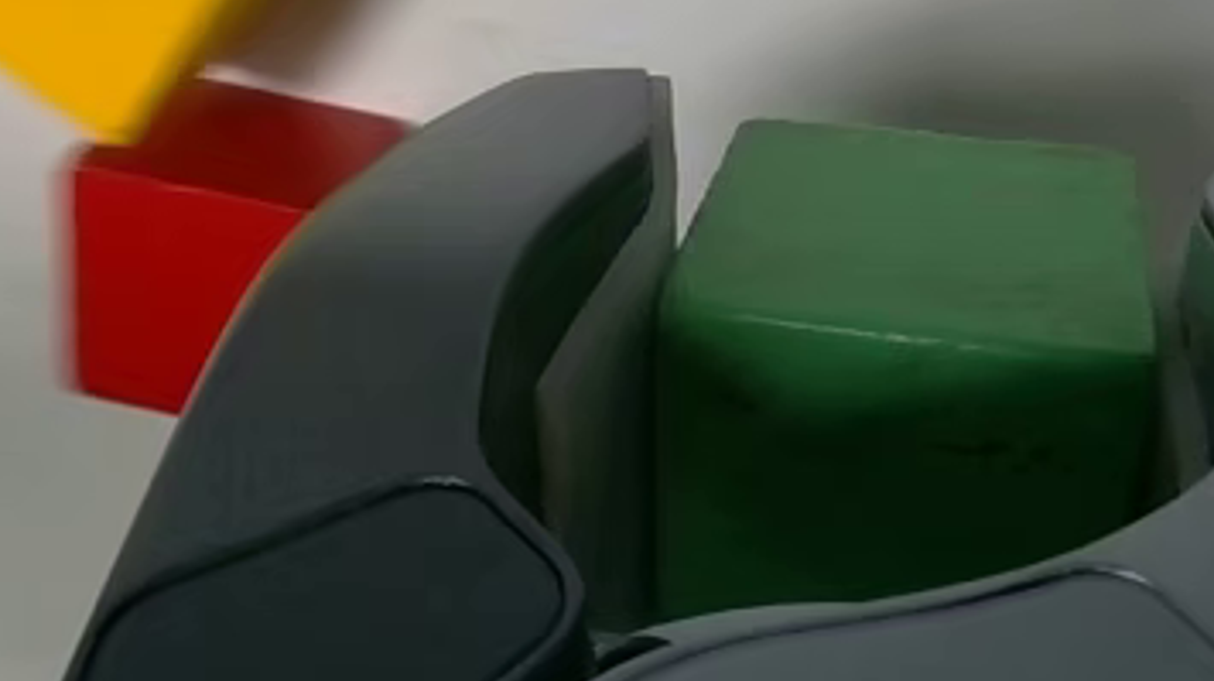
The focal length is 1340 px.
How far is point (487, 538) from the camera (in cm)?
7.3
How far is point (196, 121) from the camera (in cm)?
20.7
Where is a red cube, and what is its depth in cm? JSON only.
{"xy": [182, 210], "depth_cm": 19.0}
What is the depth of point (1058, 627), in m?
0.06
